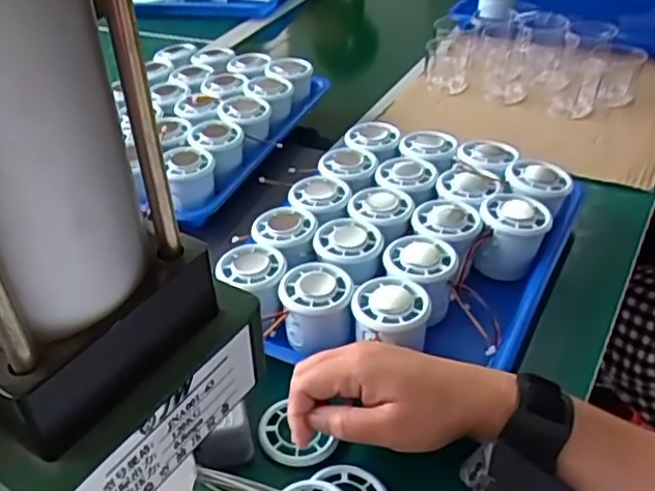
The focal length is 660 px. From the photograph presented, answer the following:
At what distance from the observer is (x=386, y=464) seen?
0.445 metres

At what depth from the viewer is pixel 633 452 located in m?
0.421

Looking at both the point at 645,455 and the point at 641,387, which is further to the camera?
the point at 641,387

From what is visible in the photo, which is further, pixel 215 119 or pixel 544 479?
pixel 215 119

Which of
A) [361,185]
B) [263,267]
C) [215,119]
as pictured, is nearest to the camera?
[263,267]

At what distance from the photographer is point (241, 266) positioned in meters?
0.542

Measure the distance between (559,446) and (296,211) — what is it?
0.298m

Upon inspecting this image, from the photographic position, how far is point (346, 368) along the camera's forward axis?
1.349 feet

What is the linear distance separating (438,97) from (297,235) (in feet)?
1.508

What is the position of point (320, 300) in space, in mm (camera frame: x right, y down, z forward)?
(-6, 43, 508)

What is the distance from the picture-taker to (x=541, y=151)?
844mm

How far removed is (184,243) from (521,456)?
281mm

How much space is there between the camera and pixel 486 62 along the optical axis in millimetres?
1026

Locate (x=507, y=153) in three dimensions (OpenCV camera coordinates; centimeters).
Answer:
(17.6, -9.0, 69.0)

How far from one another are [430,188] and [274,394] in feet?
0.873

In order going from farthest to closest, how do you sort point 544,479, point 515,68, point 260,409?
1. point 515,68
2. point 260,409
3. point 544,479

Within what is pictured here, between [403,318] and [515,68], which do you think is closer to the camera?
[403,318]

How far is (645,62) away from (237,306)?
894 mm

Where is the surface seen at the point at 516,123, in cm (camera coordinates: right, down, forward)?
(23.9, -15.5, 89.6)

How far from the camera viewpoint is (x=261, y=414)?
18.78 inches

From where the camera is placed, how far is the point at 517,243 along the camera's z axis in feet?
1.903

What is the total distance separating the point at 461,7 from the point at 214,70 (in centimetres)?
50.6

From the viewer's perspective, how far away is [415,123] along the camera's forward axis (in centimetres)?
94.0
